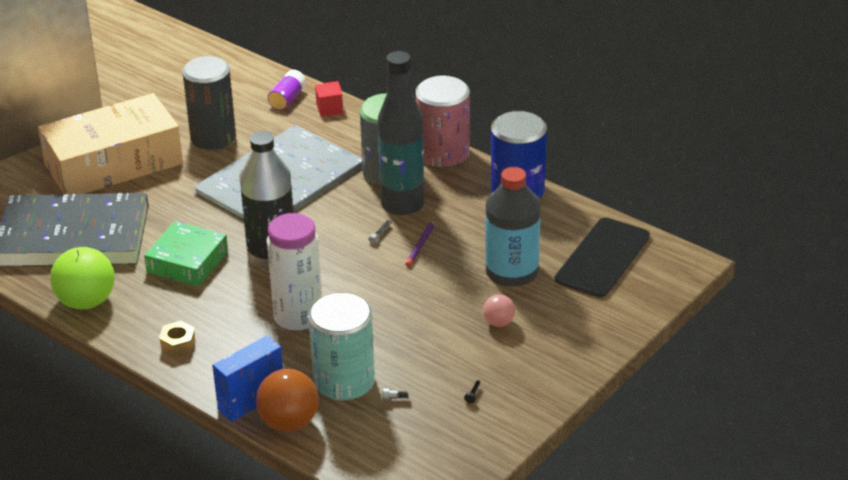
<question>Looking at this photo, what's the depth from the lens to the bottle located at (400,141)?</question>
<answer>About 2.32 meters</answer>
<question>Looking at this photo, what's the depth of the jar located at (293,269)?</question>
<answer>About 2.14 meters</answer>
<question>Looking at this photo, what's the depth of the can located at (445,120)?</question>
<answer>About 2.42 meters</answer>
